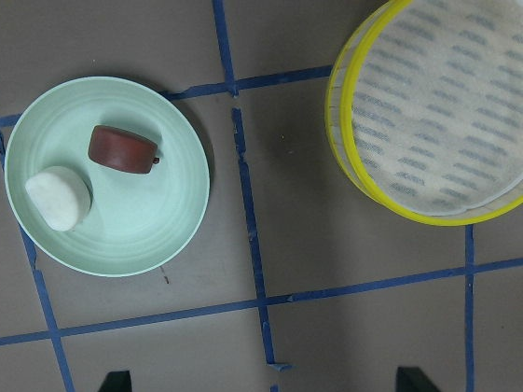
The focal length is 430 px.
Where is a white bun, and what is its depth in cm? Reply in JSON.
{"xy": [58, 198], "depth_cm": 41.3}
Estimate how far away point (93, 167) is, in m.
0.445
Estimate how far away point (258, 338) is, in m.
0.508
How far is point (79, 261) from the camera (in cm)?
45.5
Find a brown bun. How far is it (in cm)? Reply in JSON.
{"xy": [122, 149], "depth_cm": 40.0}
